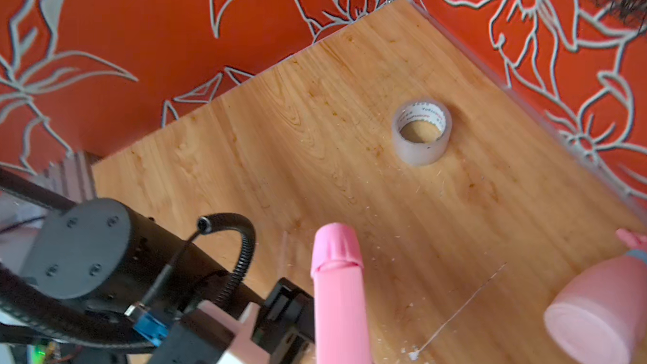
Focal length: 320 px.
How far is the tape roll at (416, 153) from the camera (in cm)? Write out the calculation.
Actual size ≈ 10.4 cm
Opposite edges: (421, 99), (421, 165)
Size in the image = 165 - 99 = 66 px
Distance = focal length × actual size / size in the image = 320 × 10.4 / 66 = 50.4 cm
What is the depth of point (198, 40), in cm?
60.7
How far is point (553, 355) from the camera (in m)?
0.396
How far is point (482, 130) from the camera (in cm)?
54.1
